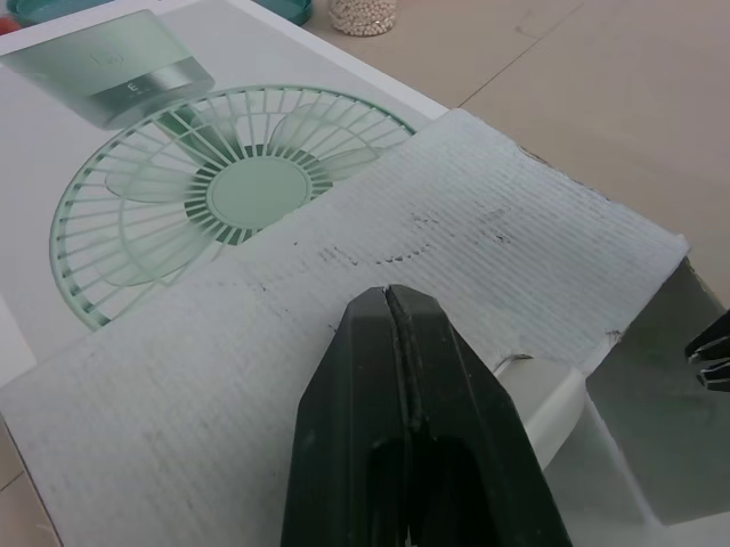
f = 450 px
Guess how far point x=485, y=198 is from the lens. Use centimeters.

I'd estimate 13.2 centimeters.

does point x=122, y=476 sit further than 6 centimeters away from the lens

yes

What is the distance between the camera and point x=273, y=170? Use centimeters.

Roughly 14.0 centimeters from the viewpoint.

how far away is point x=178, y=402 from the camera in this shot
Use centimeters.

Roughly 9.4 centimeters.

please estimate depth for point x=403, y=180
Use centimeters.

Point x=403, y=180 sits about 13.7 centimeters away.

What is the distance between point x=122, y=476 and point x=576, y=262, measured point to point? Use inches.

Estimated: 4.6 inches.

